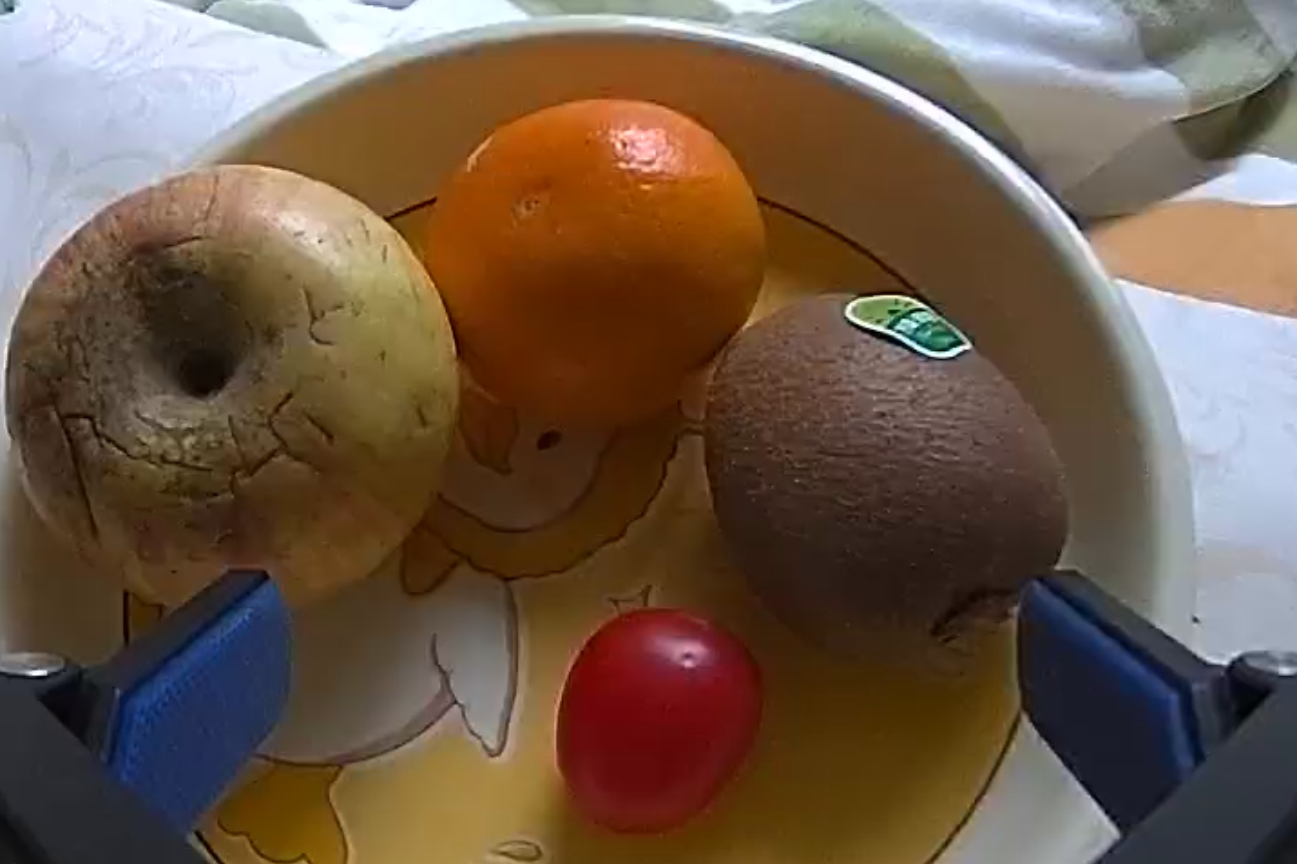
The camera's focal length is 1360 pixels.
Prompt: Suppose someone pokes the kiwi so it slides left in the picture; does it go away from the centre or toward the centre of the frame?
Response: toward the centre

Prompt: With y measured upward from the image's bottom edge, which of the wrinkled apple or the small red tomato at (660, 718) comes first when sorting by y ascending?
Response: the small red tomato

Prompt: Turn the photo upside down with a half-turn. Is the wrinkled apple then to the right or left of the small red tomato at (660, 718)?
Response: right

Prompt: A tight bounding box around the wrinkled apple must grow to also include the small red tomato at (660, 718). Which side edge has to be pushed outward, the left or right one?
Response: right

